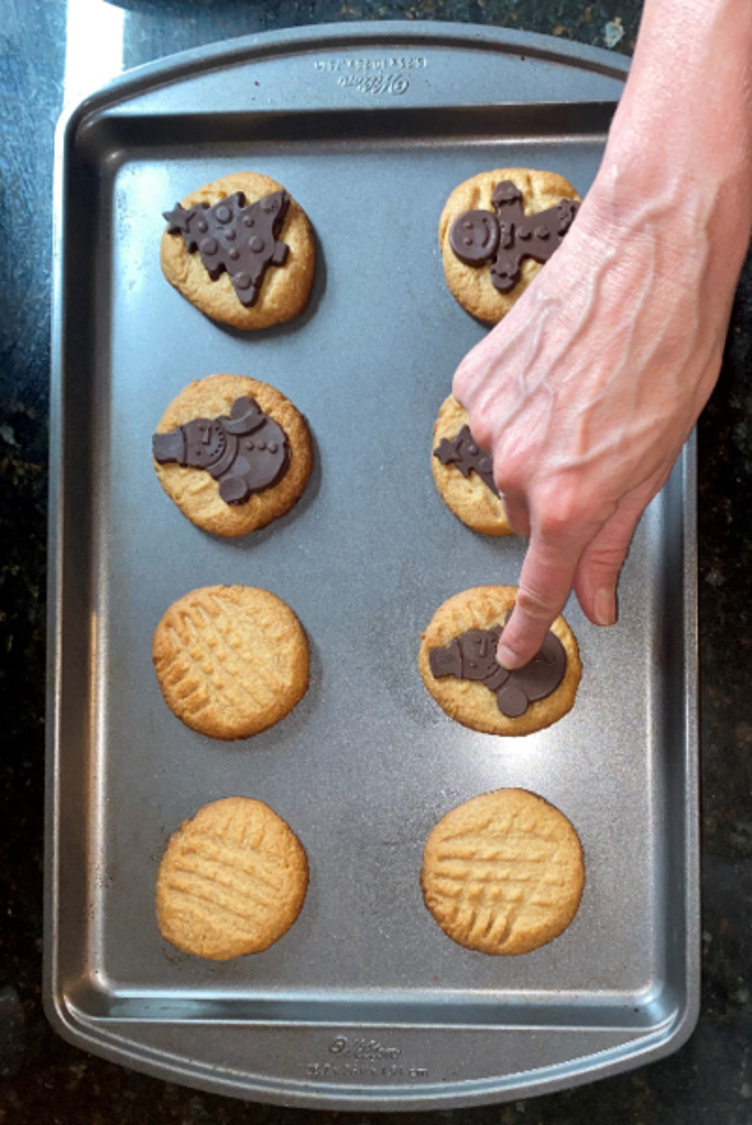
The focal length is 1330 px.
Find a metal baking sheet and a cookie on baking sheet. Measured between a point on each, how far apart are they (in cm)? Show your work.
Metal baking sheet: at (345, 600), depth: about 59.0 cm
Cookie on baking sheet: at (503, 872), depth: about 57.7 cm
Difference in the image plane: about 13.7 cm
Depth difference = 59.0 - 57.7 = 1.3 cm
Straight-line distance = sqrt(difference in the image plane^2 + depth difference^2) = sqrt(13.7^2 + 1.3^2) = 13.8 cm
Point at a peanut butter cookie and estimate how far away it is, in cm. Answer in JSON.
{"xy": [233, 454], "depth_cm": 58.7}
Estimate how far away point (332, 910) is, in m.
0.58
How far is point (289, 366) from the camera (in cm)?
60.0
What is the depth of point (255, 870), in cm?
57.9
